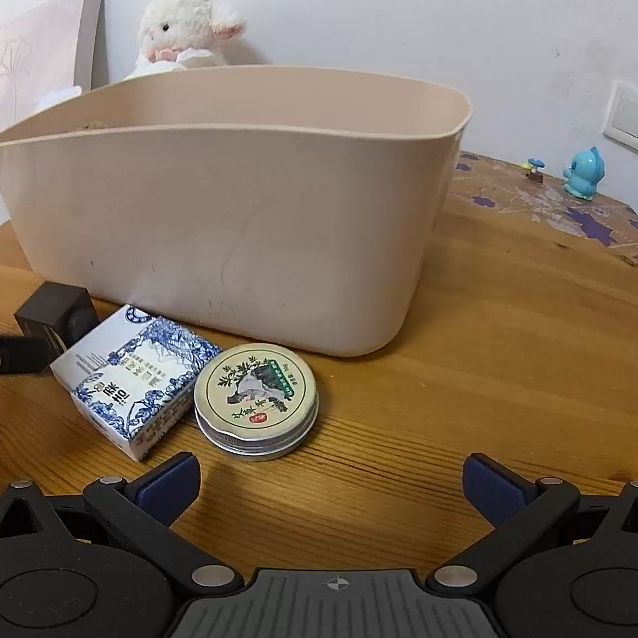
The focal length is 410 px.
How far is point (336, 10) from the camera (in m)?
0.396
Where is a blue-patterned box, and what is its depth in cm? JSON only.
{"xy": [133, 398], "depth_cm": 16.1}
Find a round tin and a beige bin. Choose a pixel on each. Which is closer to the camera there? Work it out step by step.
Round tin: at (255, 396), depth ≈ 17.0 cm
Beige bin: at (255, 202), depth ≈ 14.3 cm
Comparison: 14.3 < 17.0
Closer to the camera: beige bin
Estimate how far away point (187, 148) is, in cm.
12.9
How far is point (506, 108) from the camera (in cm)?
43.8
